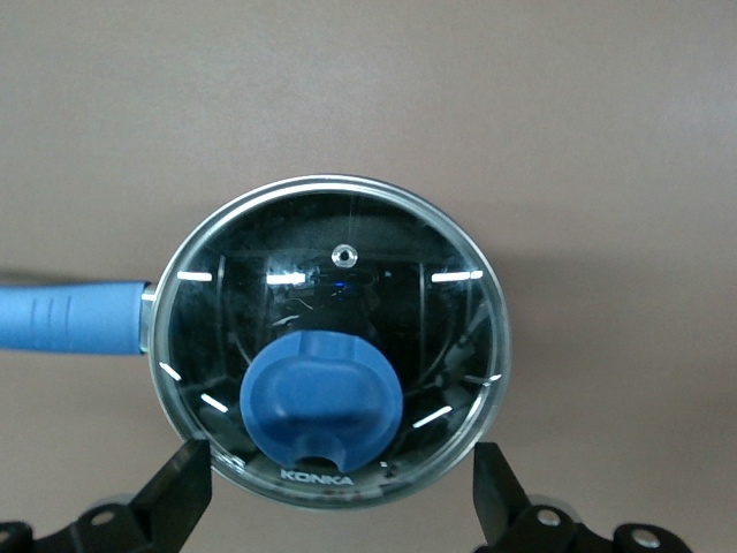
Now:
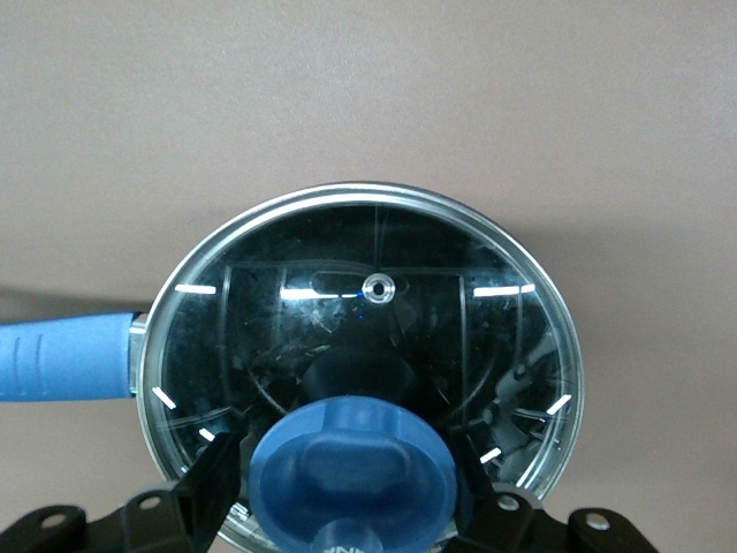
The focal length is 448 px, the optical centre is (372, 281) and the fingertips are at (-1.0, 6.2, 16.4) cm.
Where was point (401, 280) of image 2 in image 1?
[370, 263]
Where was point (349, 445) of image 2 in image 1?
[321, 369]
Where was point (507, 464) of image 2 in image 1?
[454, 418]
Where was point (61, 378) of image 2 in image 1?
[84, 333]
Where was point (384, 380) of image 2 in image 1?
[349, 328]
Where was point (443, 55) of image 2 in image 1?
[405, 78]
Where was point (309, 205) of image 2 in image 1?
[290, 192]
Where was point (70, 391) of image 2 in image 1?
[91, 344]
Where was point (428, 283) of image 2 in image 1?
[394, 269]
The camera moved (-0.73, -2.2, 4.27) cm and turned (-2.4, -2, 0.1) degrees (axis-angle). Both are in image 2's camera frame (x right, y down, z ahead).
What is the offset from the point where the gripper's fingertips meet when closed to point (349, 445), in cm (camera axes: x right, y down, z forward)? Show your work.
In image 1: (321, 369)
Lens distortion: small
With the camera's turn undone = (321, 369) rotated by (2.4, 2, -0.1) degrees = (337, 349)
Shift in y = 349 - 445 = -96 px
Pixels from centre = 349 - 281 = 68 px
Depth = (focal length · move down - pixels from centre · move ahead) / shift = (448 · (-2.2) - 68 · 4.27) / (-96) = (-985.6 - 290.36) / (-96) = -1275.96 / (-96) = 13.3 cm
Right of the camera = (x - centre x) · depth / focal length = (349 - 372) · 13.3 / 448 = -0.7 cm
Down from the camera = (y - centre y) · depth / focal length = (445 - 281) · 13.3 / 448 = 4.9 cm
From the fingertips = (right, down, depth) - fingertips = (-0.7, 4.9, 13.3) - (-1.0, 6.2, 16.4) = (0.3, -1.3, -3.1) cm
Between the fingers? maybe
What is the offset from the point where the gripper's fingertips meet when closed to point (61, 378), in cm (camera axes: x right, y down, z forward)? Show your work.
In image 1: (84, 333)
Lens distortion: small
With the camera's turn undone = (84, 333) rotated by (2.4, 2, -0.1) degrees = (107, 314)
Shift in y = 314 - 378 = -64 px
Pixels from centre = 314 - 281 = 33 px
Depth = (focal length · move down - pixels from centre · move ahead) / shift = (448 · (-2.2) - 33 · 4.27) / (-64) = (-985.6 - 140.91) / (-64) = -1126.51 / (-64) = 17.6 cm
Right of the camera = (x - centre x) · depth / focal length = (61 - 372) · 17.6 / 448 = -12.2 cm
Down from the camera = (y - centre y) · depth / focal length = (378 - 281) · 17.6 / 448 = 3.8 cm
From the fingertips = (right, down, depth) - fingertips = (-12.2, 3.8, 17.6) - (-1.0, 6.2, 16.4) = (-11.2, -2.4, 1.2) cm
Between the fingers? no
